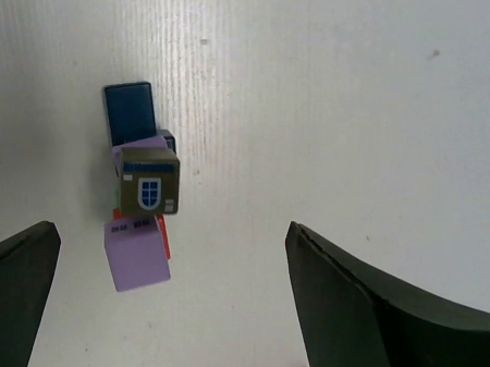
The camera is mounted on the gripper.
**Question:** If the end effector travels 10 inches straight along where it's pointed, does it stop short of the blue block at (x=127, y=101)?
**Answer:** No.

**Question:** Do I correct left or right to get aligned with the blue block at (x=127, y=101)?
**Answer:** Left.

**Question:** How much distance separates the camera from the purple block at (x=135, y=248)?
**Answer:** Approx. 8.7 inches.

**Question:** How far is the purple block at (x=135, y=248) displaced sideways from the gripper fingers?
**Answer:** Left 0.9 inches.

